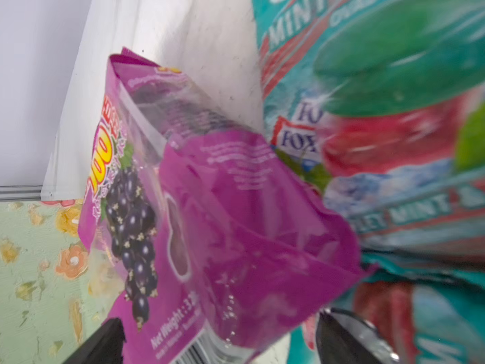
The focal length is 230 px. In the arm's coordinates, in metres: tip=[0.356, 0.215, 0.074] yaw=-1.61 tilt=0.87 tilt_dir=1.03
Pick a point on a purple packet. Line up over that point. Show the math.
Purple packet: pixel (225, 245)
Where the gripper would land: (217, 328)
Error right in the picture ≈ 0.014 m
Error up in the picture ≈ 0.039 m
Picture right, in the arm's axes = (cos(yaw), sin(yaw)) = (cos(-1.61), sin(-1.61)) = (-0.039, -0.999)
Picture up, in the arm's axes = (-sin(yaw), cos(yaw)) = (0.999, -0.039)
Move = error right × picture right + error up × picture up = 0.014 × (-0.039, -0.999) + 0.039 × (0.999, -0.039) = (0.038, -0.016) m
New position = tip + move = (0.356, 0.215) + (0.038, -0.016) = (0.394, 0.199) m
Length of the move = √(0.038² + (-0.016)²) = 0.041 m
Lined up before moving (within 0.02 m)? 0.041 ≥ 0.02, so no
